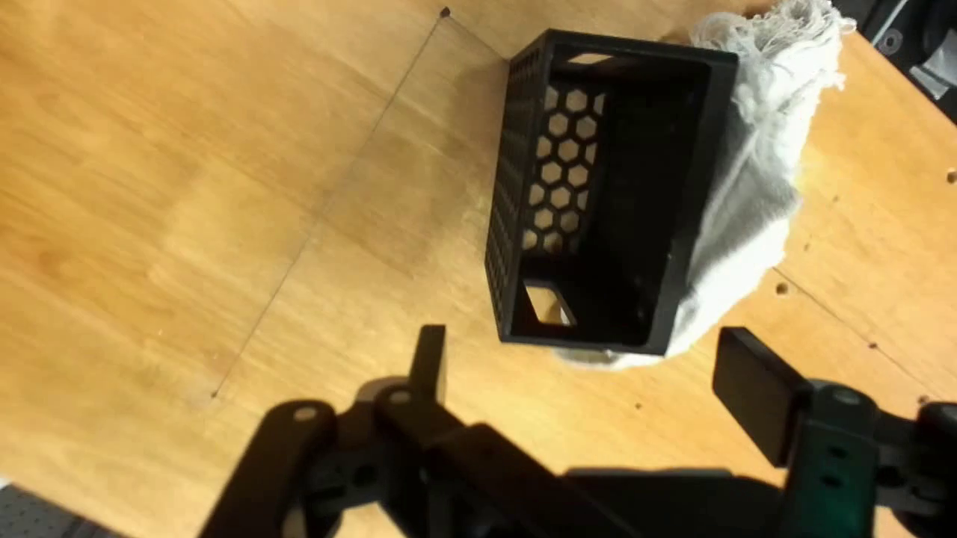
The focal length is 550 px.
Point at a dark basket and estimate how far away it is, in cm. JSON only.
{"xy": [616, 101], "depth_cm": 34.4}
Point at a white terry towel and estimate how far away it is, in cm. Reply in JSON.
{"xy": [786, 42], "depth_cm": 28.2}
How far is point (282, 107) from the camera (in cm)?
34.1
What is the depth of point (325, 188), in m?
0.357
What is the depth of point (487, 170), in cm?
35.9
